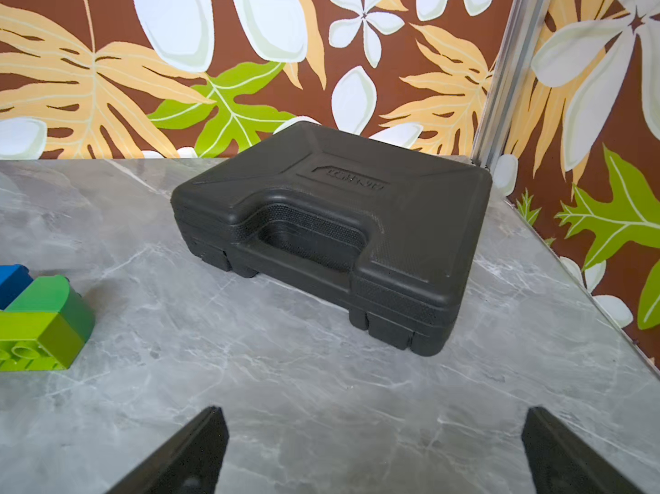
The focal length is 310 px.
> Check the distance from my fingertips to the closed black case near (340, 233). A rough figure will do. Tell me briefly.
Distance is 15 cm.
